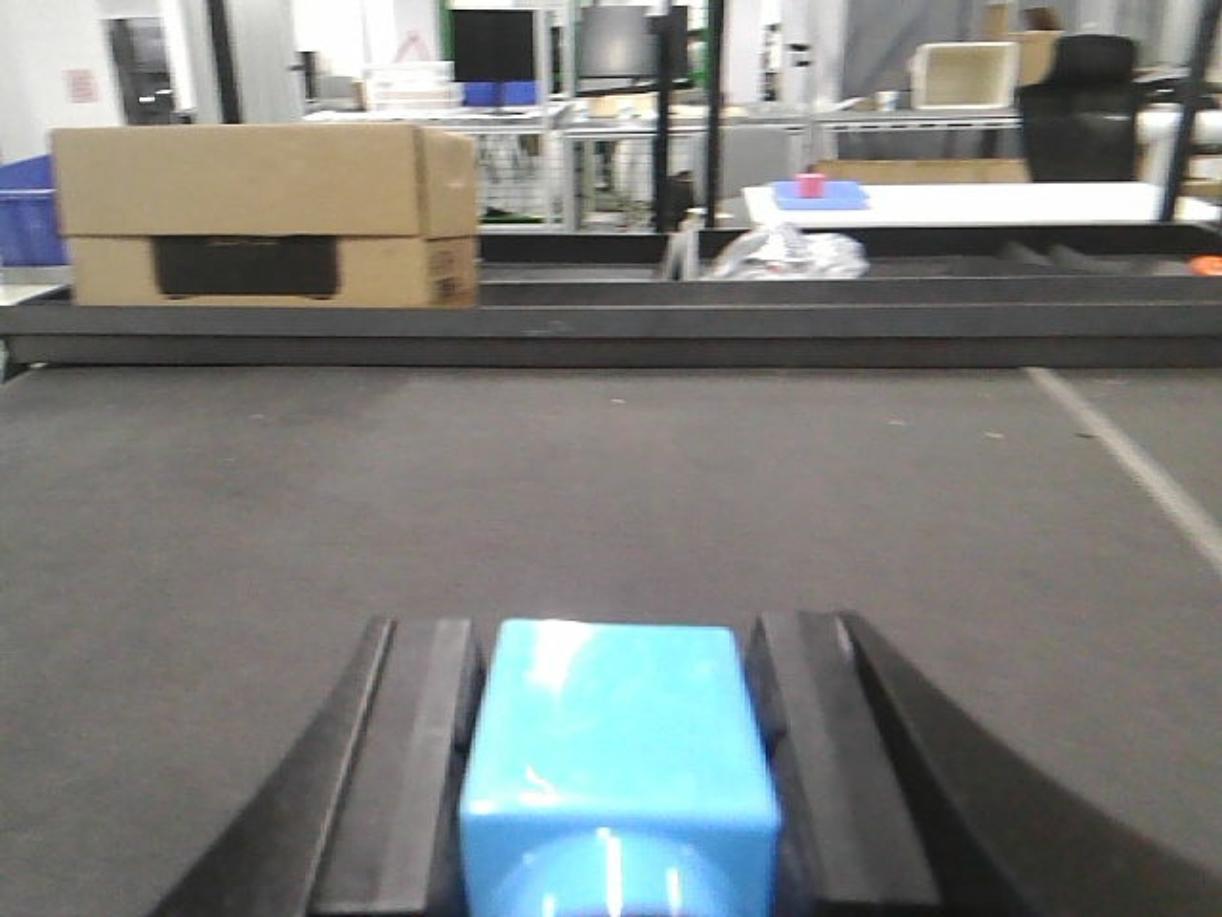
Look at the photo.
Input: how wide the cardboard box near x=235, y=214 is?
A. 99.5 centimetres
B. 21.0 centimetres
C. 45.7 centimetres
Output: B
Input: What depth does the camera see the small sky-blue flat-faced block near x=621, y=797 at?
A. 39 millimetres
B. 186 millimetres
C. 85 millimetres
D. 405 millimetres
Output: C
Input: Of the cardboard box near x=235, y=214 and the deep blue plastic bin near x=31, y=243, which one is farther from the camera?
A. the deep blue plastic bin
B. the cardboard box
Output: A
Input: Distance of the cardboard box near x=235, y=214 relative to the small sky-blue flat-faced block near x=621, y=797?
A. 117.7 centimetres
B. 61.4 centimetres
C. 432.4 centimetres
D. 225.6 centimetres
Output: A
